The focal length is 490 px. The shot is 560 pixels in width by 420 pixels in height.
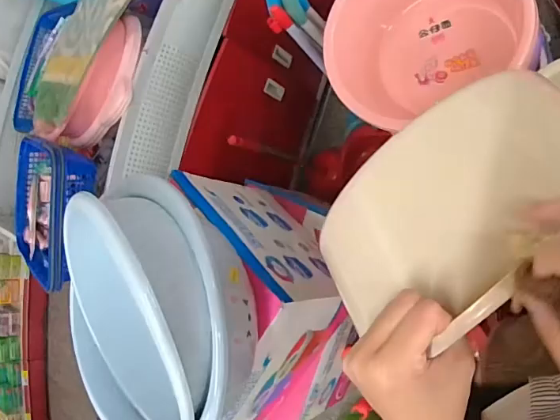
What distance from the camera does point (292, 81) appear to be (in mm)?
1334

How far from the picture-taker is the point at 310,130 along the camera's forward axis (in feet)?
4.972

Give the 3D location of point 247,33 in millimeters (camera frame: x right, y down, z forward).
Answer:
(-103, -418, 1121)

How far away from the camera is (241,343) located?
23.58 inches

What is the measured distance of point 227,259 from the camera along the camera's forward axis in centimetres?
62.8

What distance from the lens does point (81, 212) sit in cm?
58.3

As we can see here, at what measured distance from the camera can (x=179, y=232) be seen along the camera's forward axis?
578 millimetres

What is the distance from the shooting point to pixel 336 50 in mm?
786

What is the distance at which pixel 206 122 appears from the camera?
1104mm

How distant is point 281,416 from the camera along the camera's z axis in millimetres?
957
